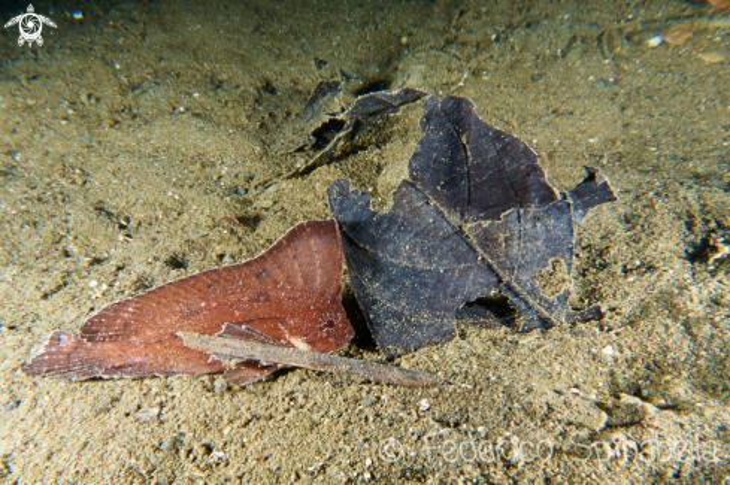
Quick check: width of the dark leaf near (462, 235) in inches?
2.8 in.
